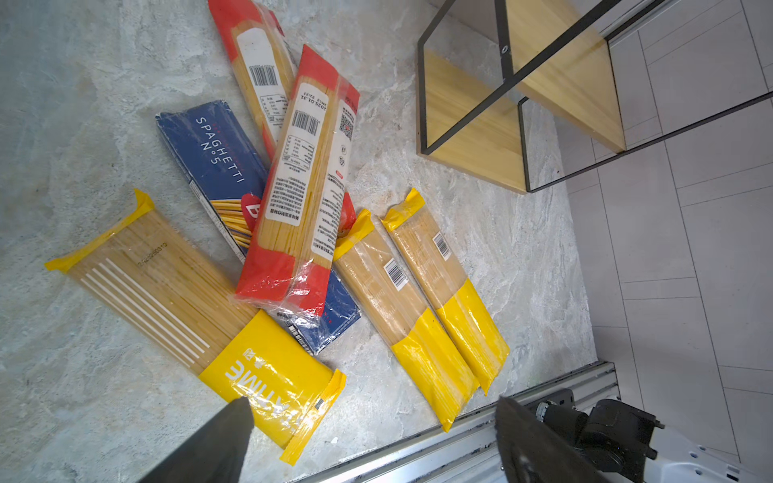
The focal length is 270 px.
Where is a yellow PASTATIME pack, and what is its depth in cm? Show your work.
Location: (235, 335)
Opposite edges: (102, 235), (327, 409)
Apparent span = √((327 − 102)² + (409 − 235)²) = 284 px
True span ≈ 25.3 cm
Distance = focal length × true span ÷ apparent span = 270 × 25.3 ÷ 284 = 24.1 cm
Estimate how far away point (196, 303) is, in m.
0.247
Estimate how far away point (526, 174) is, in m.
0.584
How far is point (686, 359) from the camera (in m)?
0.550
